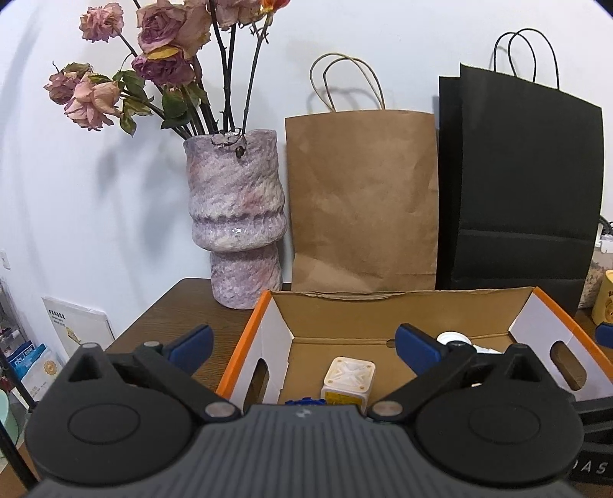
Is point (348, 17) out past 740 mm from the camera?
No
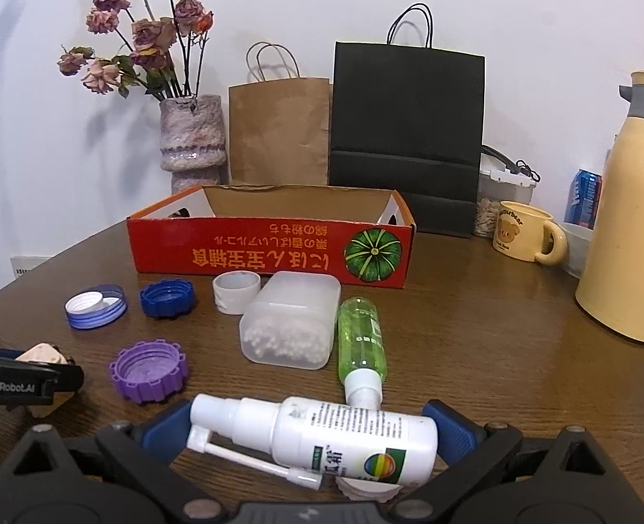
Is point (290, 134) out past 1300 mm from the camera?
No
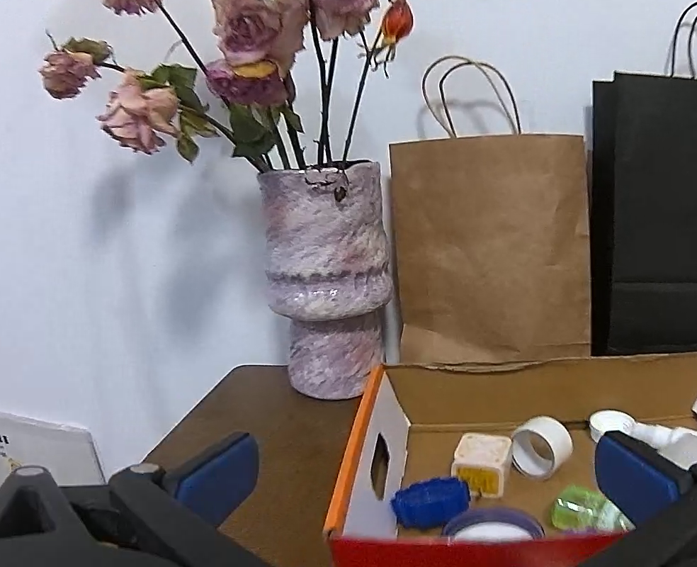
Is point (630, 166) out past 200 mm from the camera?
Yes
